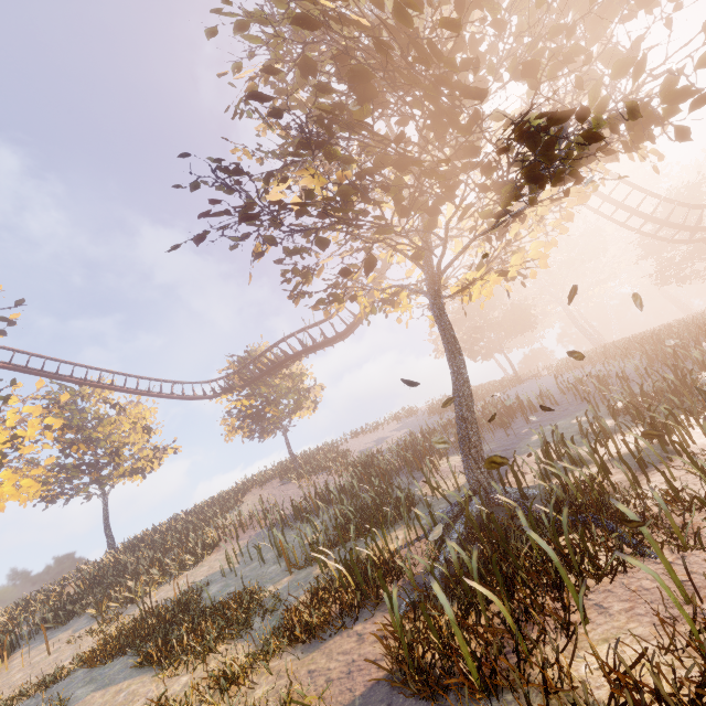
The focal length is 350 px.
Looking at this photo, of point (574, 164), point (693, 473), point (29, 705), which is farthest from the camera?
point (29, 705)

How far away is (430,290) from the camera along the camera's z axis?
938 centimetres

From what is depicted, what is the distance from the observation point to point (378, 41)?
425 centimetres

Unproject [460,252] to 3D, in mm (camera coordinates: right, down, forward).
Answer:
(2780, -2609, 9125)

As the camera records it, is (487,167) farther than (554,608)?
Yes

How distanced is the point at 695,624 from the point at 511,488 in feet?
17.6

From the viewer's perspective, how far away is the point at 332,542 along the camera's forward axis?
1076 cm

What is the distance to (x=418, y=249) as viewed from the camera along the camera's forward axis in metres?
8.16

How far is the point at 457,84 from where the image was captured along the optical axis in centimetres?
488

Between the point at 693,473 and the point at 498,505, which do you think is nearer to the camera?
the point at 693,473

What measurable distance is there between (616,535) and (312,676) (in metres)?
4.69

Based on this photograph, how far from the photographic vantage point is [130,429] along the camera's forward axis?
97.8ft

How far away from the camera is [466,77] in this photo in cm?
645

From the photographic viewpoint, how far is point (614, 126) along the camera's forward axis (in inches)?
269

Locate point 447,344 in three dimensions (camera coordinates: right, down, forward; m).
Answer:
(2.45, -0.22, 9.18)

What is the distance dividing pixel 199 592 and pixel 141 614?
1.71 meters

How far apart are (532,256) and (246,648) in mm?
12670

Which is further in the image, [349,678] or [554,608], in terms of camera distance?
[349,678]

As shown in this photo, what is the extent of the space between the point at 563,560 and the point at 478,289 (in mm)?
9421

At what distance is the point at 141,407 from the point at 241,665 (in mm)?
28760

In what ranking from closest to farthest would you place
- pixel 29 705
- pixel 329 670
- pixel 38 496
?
pixel 329 670 < pixel 29 705 < pixel 38 496

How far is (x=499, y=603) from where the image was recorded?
153 inches

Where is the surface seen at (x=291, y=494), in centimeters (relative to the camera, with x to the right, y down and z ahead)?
(-396, 918, 2286)
